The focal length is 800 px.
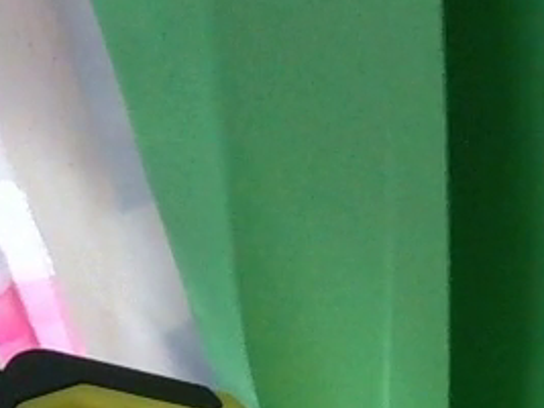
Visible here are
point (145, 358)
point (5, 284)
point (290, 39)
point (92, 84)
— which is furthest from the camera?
point (5, 284)

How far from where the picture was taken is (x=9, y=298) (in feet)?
1.680

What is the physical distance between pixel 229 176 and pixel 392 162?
0.045m

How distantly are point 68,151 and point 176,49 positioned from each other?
11.8 cm

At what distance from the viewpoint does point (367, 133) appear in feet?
0.265

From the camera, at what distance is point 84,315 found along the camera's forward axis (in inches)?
12.62

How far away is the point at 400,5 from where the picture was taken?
7.0 cm

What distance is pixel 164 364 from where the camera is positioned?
0.753ft

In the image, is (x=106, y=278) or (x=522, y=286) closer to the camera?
(x=522, y=286)

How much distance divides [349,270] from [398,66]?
0.098ft

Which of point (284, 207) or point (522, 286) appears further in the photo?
point (284, 207)

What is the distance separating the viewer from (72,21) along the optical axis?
178mm

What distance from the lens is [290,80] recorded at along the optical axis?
9.2 centimetres

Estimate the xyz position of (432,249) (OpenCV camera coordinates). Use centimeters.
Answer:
(1.5, 0.4, 7.4)

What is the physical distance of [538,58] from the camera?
0.061m

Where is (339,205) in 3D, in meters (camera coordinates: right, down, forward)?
(0.008, 0.000, 0.091)

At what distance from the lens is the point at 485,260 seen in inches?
2.91

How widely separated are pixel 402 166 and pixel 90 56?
11.3 cm

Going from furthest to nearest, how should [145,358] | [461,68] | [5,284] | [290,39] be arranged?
[5,284], [145,358], [290,39], [461,68]

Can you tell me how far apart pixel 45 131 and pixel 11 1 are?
0.127 ft

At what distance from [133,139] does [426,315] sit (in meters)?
0.104

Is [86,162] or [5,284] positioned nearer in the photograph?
[86,162]

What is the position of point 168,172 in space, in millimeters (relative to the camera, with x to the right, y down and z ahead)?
(-18, -5, 146)
